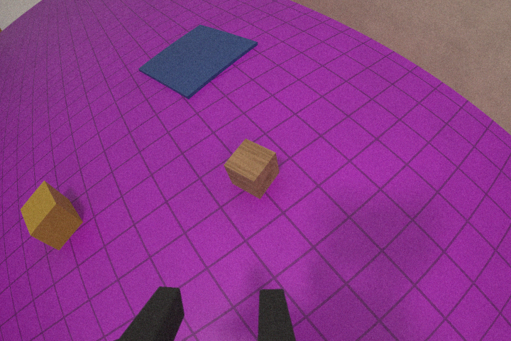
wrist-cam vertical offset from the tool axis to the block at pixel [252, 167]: up by 1.3 inches
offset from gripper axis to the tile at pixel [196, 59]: left by 2.5 inches, then up by 5.5 inches
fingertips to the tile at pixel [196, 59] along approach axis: 9.5 inches
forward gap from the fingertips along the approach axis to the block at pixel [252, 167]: 4.3 inches
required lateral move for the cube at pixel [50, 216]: left
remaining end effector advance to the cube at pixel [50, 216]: 3.8 inches
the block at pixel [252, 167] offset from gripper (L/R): right by 0.3 inches
